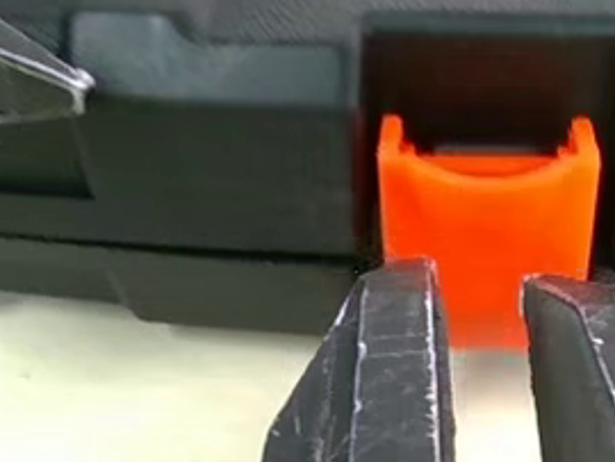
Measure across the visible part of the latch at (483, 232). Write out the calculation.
Real size ≈ 2.8 cm
Opposite edges: (380, 232), (592, 234)
Apparent size = √((592 - 380)² + (234 - 232)²) = 212 px
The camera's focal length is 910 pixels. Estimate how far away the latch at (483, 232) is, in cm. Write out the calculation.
Depth = focal length × real size / apparent size = 910 × 2.8 / 212 = 12.0 cm
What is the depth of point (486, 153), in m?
0.123
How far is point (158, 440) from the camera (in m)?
0.146
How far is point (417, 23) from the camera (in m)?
0.117
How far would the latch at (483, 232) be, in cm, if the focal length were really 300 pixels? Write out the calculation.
Depth = focal length × real size / apparent size = 300 × 2.8 / 212 = 4.0 cm
